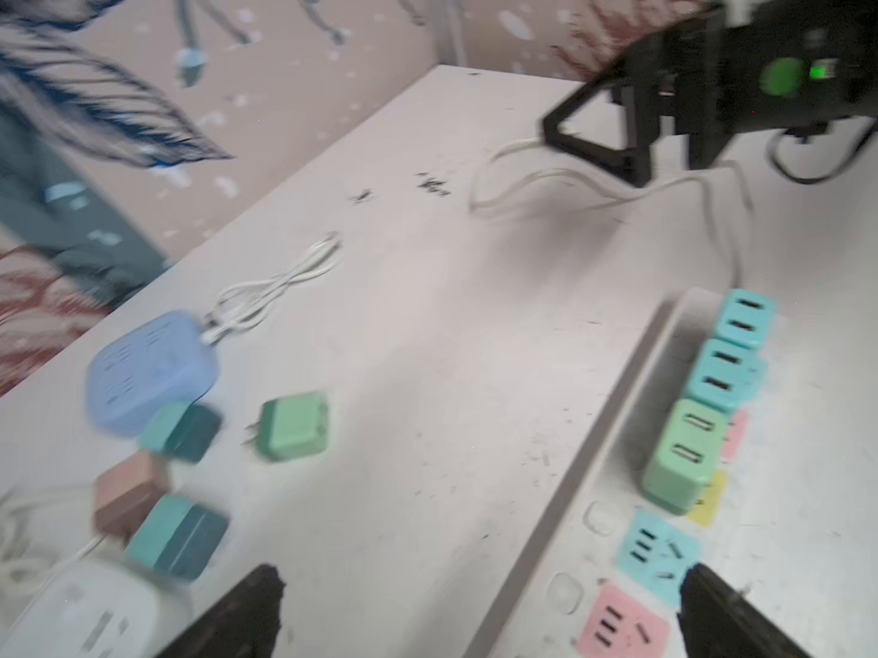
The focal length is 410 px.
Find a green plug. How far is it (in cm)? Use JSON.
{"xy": [293, 416], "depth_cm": 30.6}
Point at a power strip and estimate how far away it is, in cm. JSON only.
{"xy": [578, 644], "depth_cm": 19.7}
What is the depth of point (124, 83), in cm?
43.3
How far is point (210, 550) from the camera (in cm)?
27.8
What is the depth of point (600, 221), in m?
0.413
